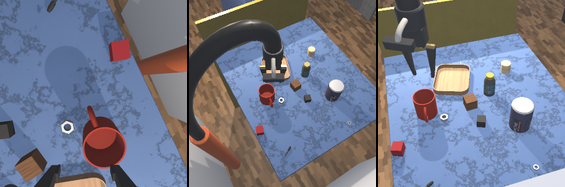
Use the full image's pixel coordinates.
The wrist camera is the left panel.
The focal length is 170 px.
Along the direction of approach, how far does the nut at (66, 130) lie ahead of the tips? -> 8.3in
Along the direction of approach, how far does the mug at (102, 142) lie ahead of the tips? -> 8.6in
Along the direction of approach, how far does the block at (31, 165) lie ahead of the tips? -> 7.0in
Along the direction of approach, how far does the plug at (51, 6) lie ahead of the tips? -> 8.0in
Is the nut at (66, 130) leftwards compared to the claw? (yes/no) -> Yes
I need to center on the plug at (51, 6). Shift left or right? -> Left
